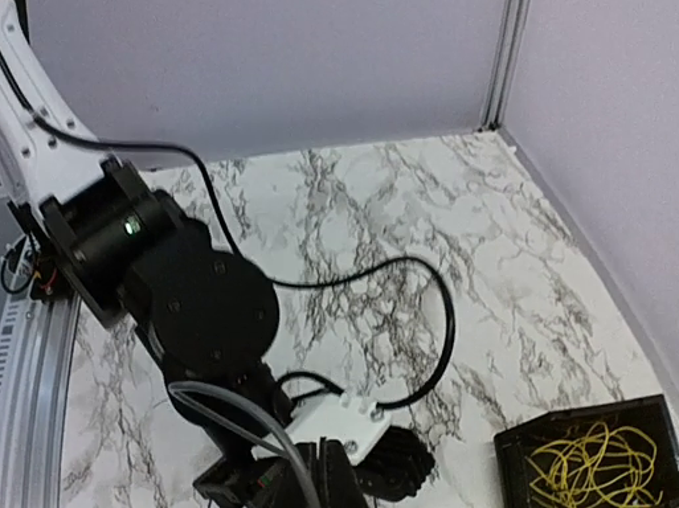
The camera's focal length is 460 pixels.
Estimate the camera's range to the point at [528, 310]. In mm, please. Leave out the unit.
542
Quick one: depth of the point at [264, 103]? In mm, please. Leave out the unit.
746
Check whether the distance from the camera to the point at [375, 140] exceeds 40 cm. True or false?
True.
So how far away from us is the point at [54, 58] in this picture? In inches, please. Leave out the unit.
23.1
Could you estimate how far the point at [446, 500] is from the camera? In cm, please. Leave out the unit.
39.4
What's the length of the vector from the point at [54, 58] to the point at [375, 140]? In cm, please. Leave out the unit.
59.5
